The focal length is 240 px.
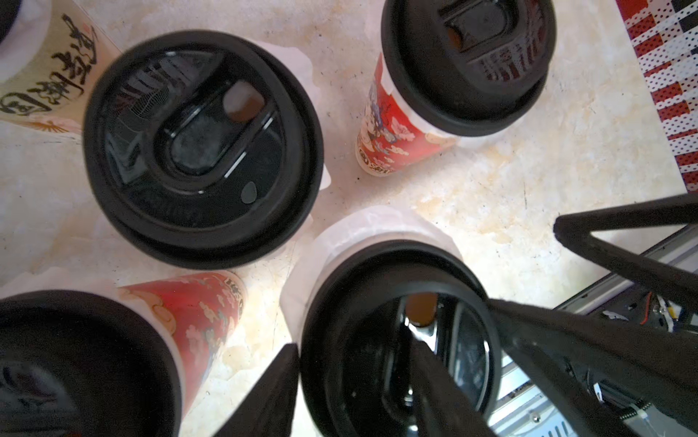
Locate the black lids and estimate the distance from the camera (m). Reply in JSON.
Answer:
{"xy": [204, 148], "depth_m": 0.089}

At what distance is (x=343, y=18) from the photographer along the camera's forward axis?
0.296m

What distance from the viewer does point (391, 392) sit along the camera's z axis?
90mm

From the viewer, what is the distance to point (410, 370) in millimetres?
91

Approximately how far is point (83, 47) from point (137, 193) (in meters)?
0.108

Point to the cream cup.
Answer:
[45, 75]

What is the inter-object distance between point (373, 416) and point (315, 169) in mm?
90

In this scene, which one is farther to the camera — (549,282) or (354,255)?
(549,282)

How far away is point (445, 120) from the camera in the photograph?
0.382 feet

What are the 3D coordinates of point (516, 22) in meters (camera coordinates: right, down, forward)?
(0.075, -0.083, 0.112)

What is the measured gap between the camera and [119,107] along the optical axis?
8.3 cm

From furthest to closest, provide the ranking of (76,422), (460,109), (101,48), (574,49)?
(574,49), (101,48), (460,109), (76,422)

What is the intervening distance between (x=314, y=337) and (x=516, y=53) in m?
0.144

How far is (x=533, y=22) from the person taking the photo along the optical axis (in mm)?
113

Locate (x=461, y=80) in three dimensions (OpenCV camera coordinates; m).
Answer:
(0.045, -0.052, 0.102)

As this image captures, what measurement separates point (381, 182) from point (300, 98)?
196 mm

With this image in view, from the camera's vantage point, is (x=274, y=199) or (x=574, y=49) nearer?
(x=274, y=199)

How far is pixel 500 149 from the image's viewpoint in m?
0.321

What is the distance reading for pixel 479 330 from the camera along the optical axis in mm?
97
